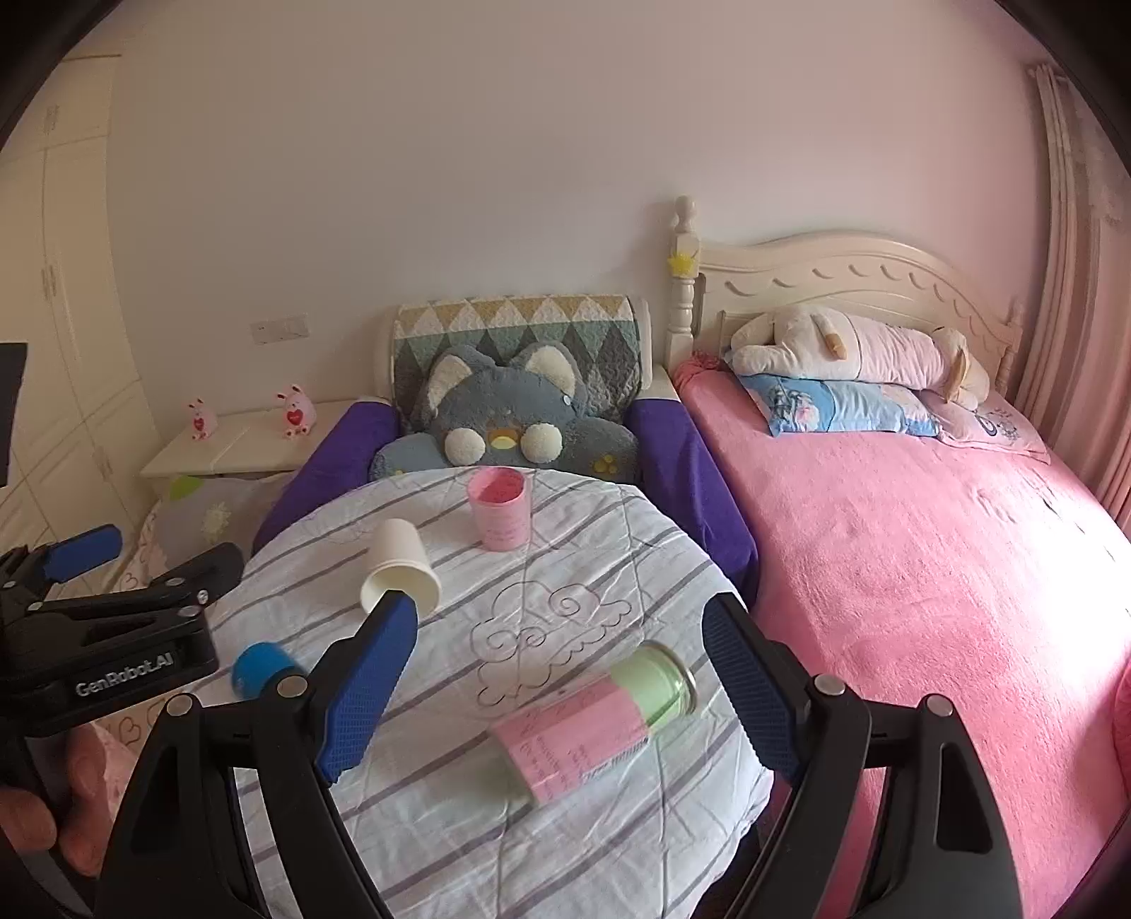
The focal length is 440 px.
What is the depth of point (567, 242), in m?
1.125
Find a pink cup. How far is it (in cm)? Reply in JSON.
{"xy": [498, 510], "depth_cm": 42.8}
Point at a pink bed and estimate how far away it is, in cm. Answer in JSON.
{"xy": [919, 565], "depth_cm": 57.7}
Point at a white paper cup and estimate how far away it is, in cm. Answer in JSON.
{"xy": [399, 565], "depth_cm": 35.4}
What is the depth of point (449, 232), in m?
1.105
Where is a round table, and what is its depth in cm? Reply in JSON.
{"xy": [460, 849], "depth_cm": 21.5}
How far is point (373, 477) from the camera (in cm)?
96.1
